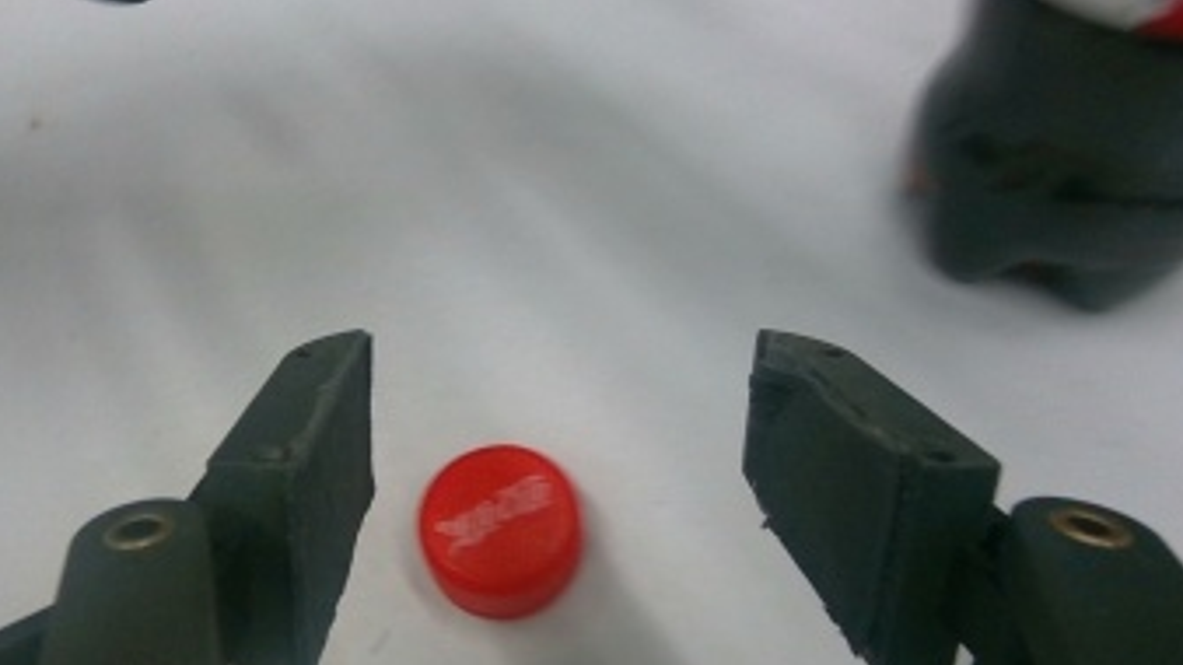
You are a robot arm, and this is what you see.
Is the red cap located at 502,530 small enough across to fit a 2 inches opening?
yes
